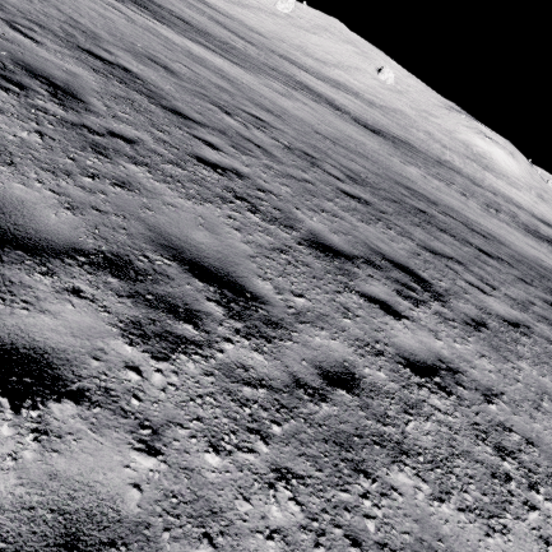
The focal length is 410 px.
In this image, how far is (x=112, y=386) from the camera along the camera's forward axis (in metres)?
2.12

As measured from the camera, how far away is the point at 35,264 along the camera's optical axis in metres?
2.58

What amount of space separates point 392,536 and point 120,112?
6.19 meters

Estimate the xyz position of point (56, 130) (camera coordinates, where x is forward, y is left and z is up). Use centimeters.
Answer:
(447, 243, 159)

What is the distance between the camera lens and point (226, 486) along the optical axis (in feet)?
6.53

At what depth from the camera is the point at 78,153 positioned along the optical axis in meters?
4.28

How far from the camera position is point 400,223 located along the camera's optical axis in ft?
31.5

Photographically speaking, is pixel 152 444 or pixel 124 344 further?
pixel 124 344

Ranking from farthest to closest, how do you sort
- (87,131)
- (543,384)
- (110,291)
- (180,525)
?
(543,384), (87,131), (110,291), (180,525)

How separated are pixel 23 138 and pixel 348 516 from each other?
4.30 metres

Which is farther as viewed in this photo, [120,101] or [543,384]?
[120,101]

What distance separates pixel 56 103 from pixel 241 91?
10207mm

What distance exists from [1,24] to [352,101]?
154 ft

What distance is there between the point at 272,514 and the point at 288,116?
14.7 metres

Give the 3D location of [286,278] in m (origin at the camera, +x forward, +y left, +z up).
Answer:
(4.35, -0.09, -0.04)

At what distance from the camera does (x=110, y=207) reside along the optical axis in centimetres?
371

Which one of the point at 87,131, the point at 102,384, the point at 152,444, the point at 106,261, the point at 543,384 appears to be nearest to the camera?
the point at 152,444

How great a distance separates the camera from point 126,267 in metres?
3.09

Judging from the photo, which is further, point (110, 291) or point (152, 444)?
point (110, 291)

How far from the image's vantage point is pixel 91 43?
880 cm

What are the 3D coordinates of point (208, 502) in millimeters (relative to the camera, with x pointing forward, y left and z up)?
(1866, 330, -1097)

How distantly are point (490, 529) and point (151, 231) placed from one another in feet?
11.5

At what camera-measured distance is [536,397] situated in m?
5.18
